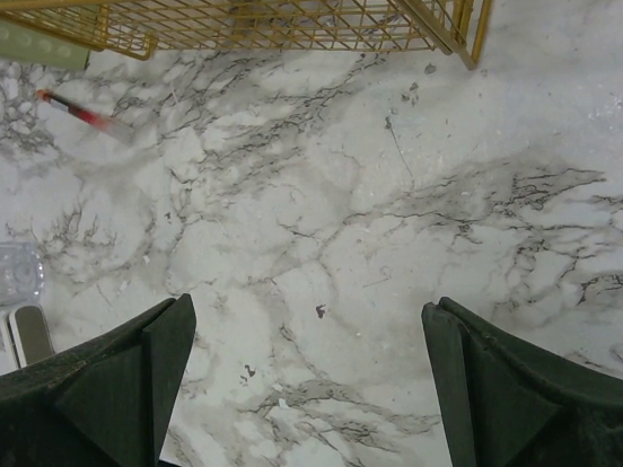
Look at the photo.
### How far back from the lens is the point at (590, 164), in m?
0.199 metres

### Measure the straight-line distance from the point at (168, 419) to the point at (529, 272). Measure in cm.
17.7 centimetres

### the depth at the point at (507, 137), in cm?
21.8 centimetres

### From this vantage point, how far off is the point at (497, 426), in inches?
3.5 inches

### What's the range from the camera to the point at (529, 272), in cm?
21.5 centimetres

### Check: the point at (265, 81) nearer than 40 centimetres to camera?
yes

